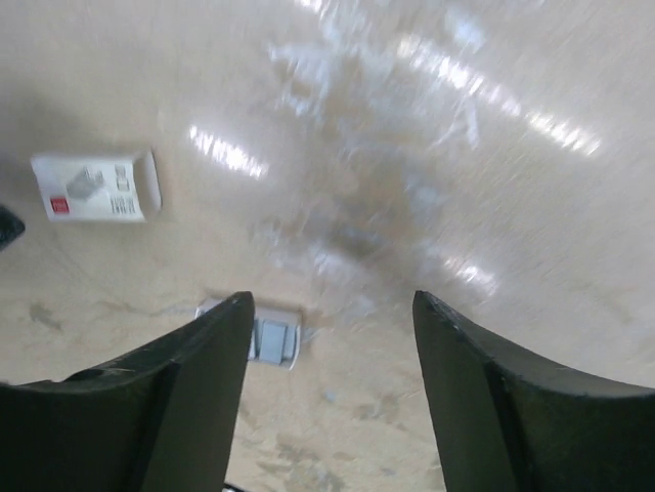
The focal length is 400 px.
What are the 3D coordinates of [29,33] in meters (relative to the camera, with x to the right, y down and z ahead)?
(-0.144, -0.103, 0.188)

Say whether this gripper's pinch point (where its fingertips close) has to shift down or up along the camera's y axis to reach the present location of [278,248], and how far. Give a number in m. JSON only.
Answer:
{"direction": "up", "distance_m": 0.020}

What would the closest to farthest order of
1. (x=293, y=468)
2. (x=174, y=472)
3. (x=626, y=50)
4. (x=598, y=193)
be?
(x=174, y=472) → (x=626, y=50) → (x=598, y=193) → (x=293, y=468)

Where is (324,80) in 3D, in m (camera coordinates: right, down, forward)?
(-0.005, -0.077, 0.179)

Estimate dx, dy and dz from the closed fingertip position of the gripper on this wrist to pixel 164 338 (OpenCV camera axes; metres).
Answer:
(-0.040, 0.003, -0.052)

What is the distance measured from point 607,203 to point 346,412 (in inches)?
7.09

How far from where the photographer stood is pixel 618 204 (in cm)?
18.3

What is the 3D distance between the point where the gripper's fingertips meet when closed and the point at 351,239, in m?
0.061

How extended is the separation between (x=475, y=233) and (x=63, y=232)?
22.3cm

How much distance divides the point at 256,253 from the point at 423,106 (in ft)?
0.362

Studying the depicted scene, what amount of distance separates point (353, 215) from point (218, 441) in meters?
0.123

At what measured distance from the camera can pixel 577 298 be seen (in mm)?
201

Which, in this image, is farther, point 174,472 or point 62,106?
point 62,106

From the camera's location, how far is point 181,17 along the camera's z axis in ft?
0.582

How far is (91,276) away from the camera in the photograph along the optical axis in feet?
0.765

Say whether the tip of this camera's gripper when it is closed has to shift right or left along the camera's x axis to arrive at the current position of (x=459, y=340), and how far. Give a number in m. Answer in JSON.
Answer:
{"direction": "right", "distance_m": 0.031}

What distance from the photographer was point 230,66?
18.2cm

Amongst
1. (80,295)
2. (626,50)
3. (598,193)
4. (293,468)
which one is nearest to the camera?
(626,50)

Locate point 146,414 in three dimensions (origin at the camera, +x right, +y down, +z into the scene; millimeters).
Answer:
(-32, 27, 67)

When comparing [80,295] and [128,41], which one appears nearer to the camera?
[128,41]

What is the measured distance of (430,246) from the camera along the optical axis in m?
0.201

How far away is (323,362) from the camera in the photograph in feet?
0.769

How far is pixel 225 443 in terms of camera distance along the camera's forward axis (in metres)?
0.114

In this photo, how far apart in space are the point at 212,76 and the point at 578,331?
0.222 m

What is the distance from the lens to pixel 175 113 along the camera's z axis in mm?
193

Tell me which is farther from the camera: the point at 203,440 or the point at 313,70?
the point at 313,70

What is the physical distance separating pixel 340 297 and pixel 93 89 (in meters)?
0.161
